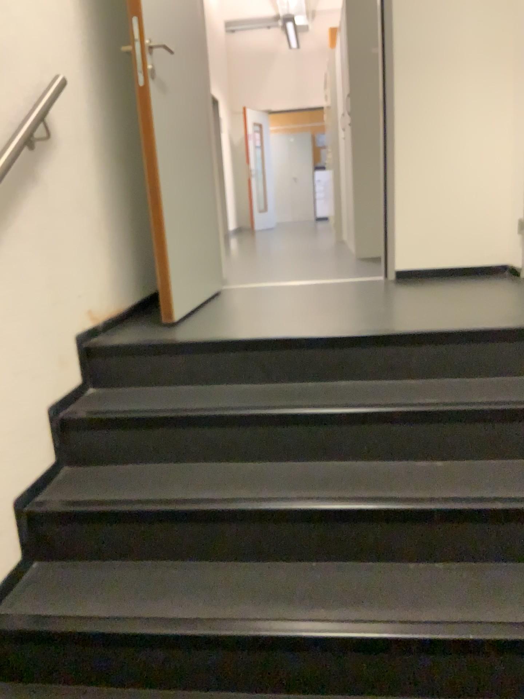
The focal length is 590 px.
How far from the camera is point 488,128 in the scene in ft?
9.62

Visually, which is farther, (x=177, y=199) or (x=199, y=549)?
(x=177, y=199)

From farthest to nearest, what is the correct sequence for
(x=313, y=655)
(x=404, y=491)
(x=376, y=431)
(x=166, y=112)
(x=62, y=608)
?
(x=166, y=112)
(x=376, y=431)
(x=404, y=491)
(x=62, y=608)
(x=313, y=655)

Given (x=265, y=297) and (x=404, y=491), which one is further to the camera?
(x=265, y=297)

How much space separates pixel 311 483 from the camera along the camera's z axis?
168 centimetres

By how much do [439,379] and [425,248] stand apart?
1349mm

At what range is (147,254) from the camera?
2881mm

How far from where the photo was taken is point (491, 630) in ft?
4.29

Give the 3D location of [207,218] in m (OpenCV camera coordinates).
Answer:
(-0.26, -0.59, 2.81)

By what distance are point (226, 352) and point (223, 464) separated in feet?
1.34

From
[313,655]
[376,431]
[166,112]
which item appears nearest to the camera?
[313,655]

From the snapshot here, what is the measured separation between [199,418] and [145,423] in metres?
0.18

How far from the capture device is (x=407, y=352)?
1.99 m

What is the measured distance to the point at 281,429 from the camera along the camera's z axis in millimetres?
1809

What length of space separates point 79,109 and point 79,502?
4.61 ft

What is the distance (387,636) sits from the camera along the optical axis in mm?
1322

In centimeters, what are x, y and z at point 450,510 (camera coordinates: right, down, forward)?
(49, 44, 153)

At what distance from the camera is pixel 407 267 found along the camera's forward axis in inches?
123

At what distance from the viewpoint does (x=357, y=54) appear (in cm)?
418

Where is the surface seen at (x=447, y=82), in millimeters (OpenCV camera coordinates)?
(919, -1279, 2898)

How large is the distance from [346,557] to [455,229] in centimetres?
204

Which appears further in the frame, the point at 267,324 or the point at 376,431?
the point at 267,324

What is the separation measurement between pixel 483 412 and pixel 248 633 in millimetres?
924
